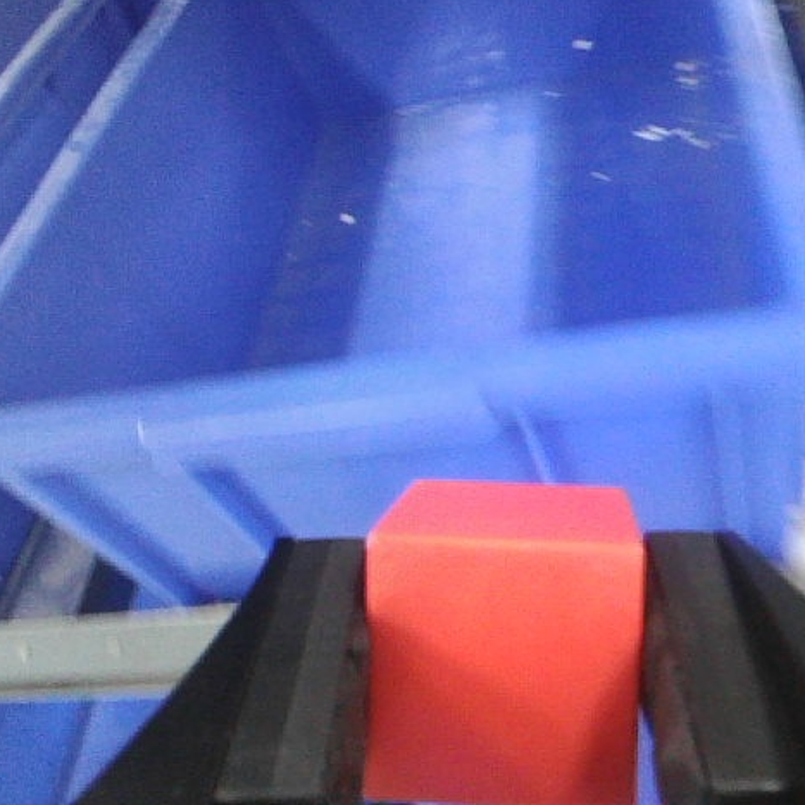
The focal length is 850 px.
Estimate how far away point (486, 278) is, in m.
0.560
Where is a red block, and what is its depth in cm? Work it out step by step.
Position in the image: (505, 588)
Opposite edges: (370, 640), (641, 649)
Size in pixels = sqrt((641 - 370)^2 + (649 - 640)^2) = 271 px
Physical size: about 3.2 cm
Distance = focal length * physical size / size in pixels = 850 * 3.2 / 271 = 10.0 cm
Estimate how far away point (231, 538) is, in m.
0.387
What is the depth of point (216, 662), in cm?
8.6
